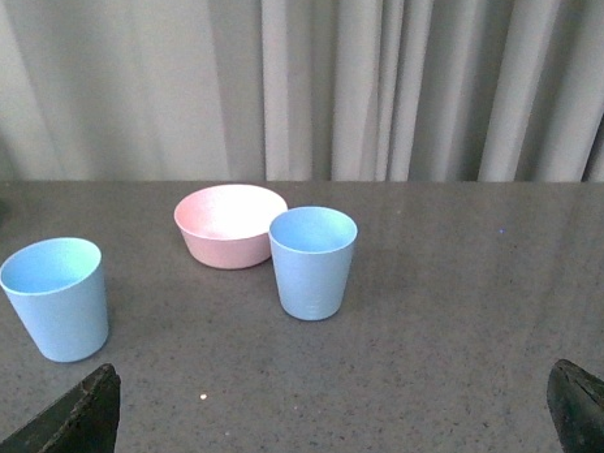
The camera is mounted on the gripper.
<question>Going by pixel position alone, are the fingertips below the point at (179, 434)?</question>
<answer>no</answer>
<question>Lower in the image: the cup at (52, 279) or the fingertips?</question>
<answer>the fingertips</answer>
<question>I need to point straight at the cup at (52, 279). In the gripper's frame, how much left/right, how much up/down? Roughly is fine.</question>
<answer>left by 209 millimeters, down by 163 millimeters</answer>
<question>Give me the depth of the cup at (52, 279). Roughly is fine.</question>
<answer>~437 millimeters</answer>
